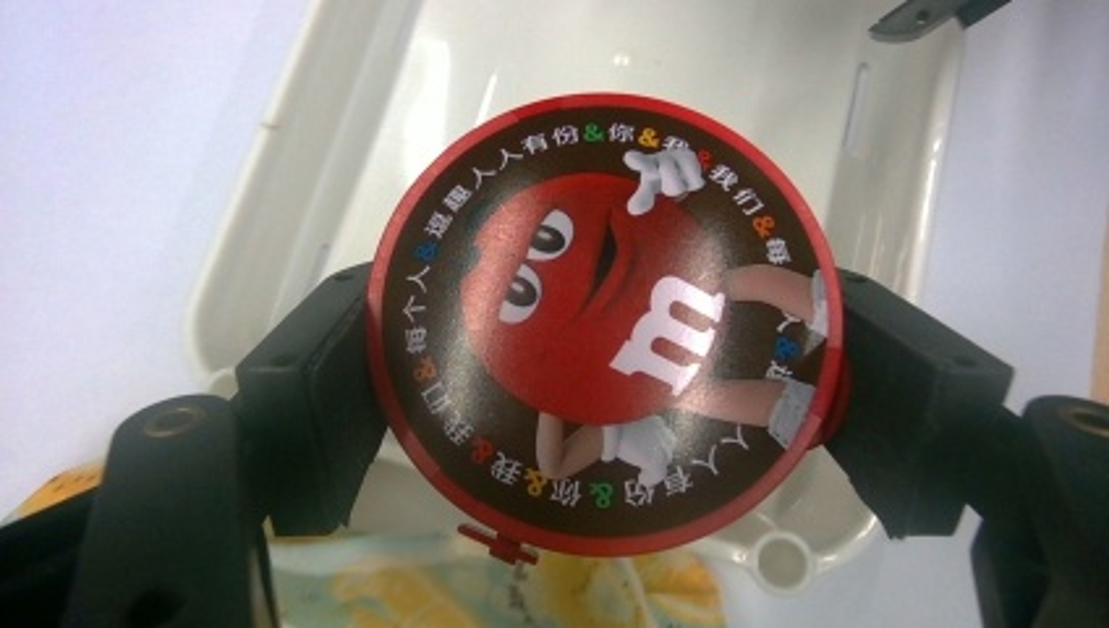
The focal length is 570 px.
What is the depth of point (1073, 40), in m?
0.21
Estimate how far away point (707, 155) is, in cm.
8.6
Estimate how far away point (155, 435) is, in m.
0.07
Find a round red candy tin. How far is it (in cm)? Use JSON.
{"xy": [605, 310], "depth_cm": 8.6}
